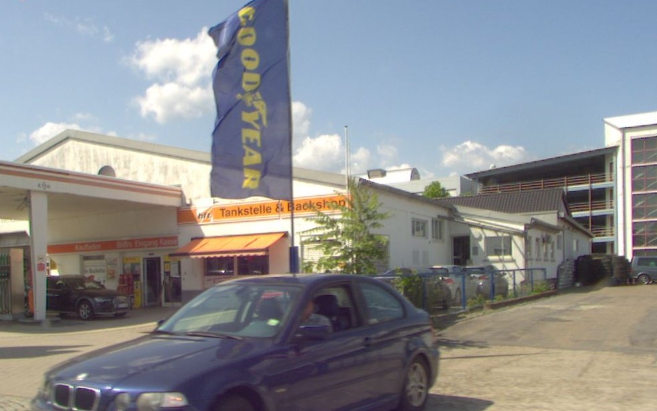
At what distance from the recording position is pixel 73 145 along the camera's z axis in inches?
1205

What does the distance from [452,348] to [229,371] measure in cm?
931

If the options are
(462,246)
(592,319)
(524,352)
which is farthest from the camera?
(462,246)

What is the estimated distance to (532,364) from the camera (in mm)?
10696

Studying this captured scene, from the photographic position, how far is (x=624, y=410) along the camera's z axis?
694cm

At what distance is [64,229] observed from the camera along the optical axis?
30.5 metres

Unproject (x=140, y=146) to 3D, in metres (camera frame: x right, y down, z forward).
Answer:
(-8.38, -2.56, 28.66)

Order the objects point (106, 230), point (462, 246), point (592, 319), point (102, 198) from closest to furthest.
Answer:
point (592, 319) → point (102, 198) → point (106, 230) → point (462, 246)

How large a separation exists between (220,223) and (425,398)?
2070 centimetres

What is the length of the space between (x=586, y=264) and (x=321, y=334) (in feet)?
149

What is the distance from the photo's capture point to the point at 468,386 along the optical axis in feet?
27.8

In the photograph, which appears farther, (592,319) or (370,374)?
(592,319)

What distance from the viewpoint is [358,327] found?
5.76 metres

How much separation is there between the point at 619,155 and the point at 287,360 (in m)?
75.1

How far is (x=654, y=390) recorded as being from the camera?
8.32 m

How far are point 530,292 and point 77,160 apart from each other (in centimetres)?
2139

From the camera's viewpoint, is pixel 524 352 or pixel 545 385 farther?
pixel 524 352

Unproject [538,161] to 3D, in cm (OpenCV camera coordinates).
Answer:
(2276, -439, 7646)

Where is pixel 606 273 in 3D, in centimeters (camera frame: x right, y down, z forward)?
(1790, 439, 4486)

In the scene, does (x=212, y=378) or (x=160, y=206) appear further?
(x=160, y=206)

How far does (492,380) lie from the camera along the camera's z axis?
29.8 ft

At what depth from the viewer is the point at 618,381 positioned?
358 inches

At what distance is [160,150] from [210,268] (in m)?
7.22
